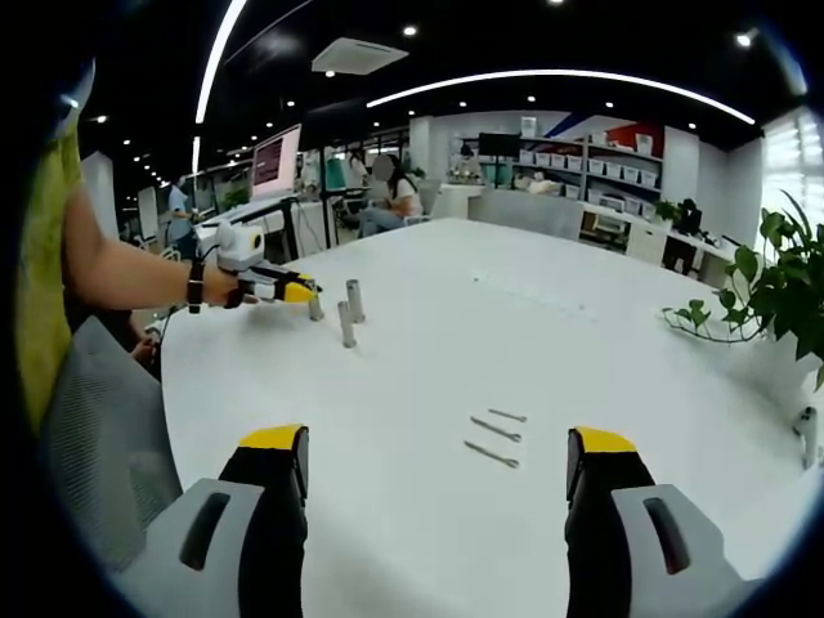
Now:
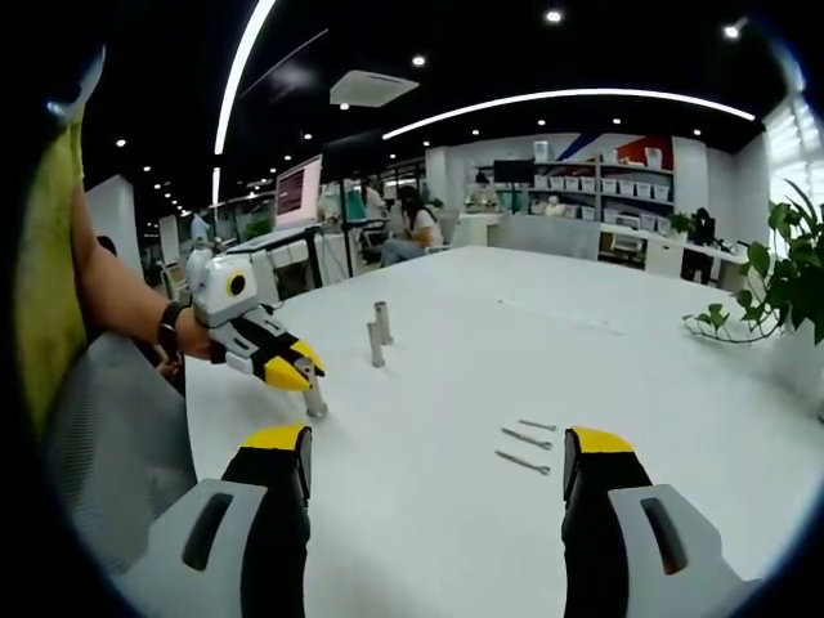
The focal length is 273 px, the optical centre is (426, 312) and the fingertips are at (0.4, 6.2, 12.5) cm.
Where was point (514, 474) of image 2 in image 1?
[483, 465]
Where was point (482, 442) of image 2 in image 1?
[451, 431]
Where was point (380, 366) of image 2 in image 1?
[351, 346]
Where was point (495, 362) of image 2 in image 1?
[467, 345]
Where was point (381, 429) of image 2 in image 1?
[351, 414]
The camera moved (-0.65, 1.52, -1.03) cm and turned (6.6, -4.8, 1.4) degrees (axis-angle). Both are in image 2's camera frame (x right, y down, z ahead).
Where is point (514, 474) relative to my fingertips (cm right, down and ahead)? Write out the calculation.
Match in image 1: (483, 465)
Lens distortion: too large to triangulate
Depth by eye: about 19.1 cm
Right of the camera: about 7.4 cm
Down from the camera: about 13.5 cm
From the fingertips = (right, down, depth) - fingertips = (7.4, 13.5, 19.1) - (0.4, 6.2, 12.5) = (7.0, 7.3, 6.6) cm
Would closing now pinch that exact spot? no
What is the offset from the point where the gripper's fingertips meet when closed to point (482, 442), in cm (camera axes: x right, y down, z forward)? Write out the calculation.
Match in image 1: (451, 431)
Lens distortion: too large to triangulate
Depth by eye: about 23.0 cm
Right of the camera: about 5.2 cm
Down from the camera: about 12.1 cm
From the fingertips = (right, down, depth) - fingertips = (5.2, 12.1, 23.0) - (0.4, 6.2, 12.5) = (4.8, 5.9, 10.5) cm
Would closing now pinch that exact spot? no
